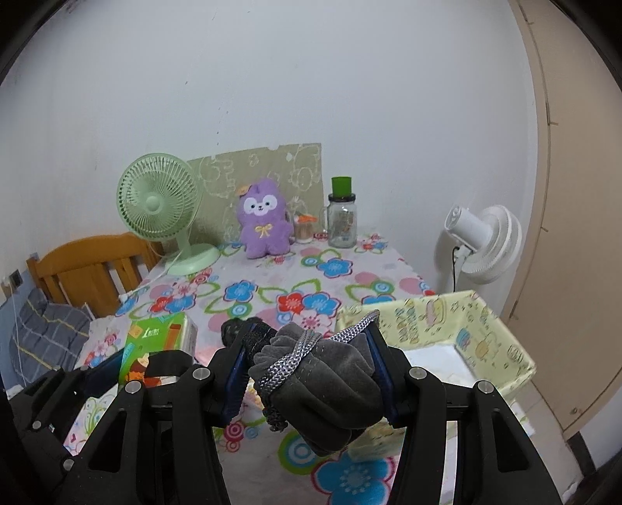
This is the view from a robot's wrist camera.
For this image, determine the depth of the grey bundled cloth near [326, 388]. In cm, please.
Close to 7.9 centimetres.

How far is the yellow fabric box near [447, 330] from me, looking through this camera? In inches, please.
11.5 inches.

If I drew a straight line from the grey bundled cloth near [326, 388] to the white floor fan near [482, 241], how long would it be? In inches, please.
It comes to 31.6 inches.

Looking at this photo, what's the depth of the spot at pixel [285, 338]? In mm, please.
Maybe 95 millimetres.

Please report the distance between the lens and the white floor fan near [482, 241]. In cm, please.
63.7 centimetres.

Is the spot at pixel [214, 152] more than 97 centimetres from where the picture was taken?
Nope

